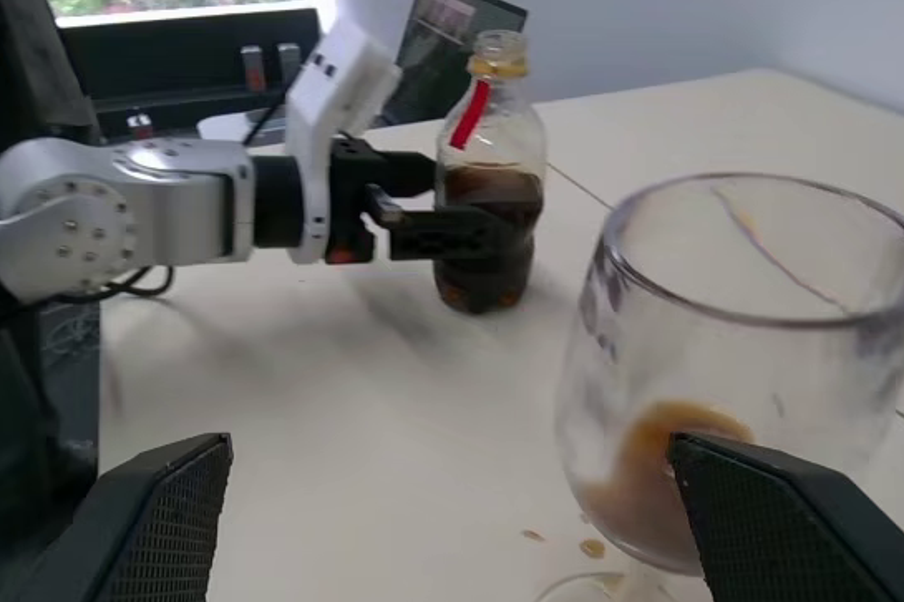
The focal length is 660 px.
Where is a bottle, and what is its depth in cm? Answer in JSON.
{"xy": [493, 141], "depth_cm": 35.0}
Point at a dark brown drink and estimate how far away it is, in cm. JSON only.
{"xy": [485, 284], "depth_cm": 38.8}
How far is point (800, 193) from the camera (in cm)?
14.4
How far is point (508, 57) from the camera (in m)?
0.34
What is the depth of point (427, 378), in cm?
35.4
